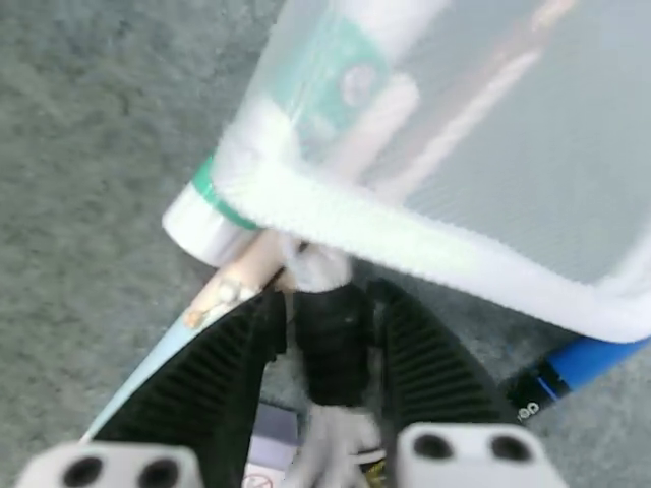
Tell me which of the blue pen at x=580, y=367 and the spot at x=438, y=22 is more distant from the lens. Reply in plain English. The blue pen at x=580, y=367 lies farther out.
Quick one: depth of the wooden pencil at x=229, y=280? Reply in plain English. That's 11.7 cm.
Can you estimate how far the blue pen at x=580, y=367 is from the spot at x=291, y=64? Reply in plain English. roughly 11.2 cm
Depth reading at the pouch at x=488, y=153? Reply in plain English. I'd estimate 11.5 cm.
